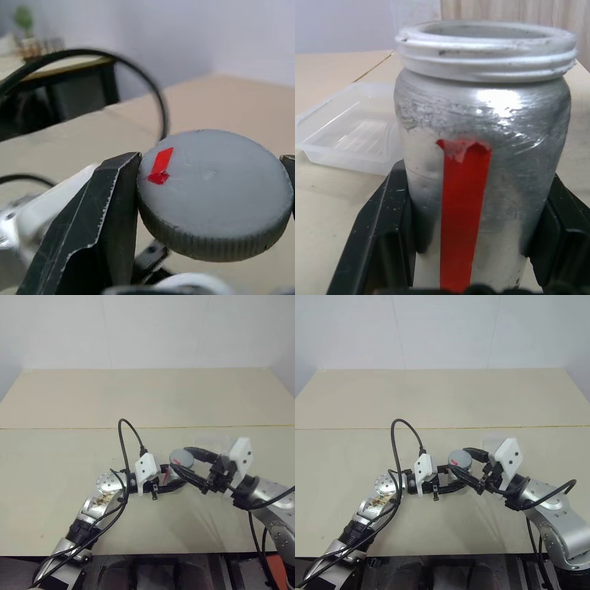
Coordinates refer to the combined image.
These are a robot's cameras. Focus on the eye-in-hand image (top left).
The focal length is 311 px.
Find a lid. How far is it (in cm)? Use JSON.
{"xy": [214, 191], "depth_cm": 8.8}
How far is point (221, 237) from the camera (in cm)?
7.6
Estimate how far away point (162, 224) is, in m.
0.081
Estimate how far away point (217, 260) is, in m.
0.078
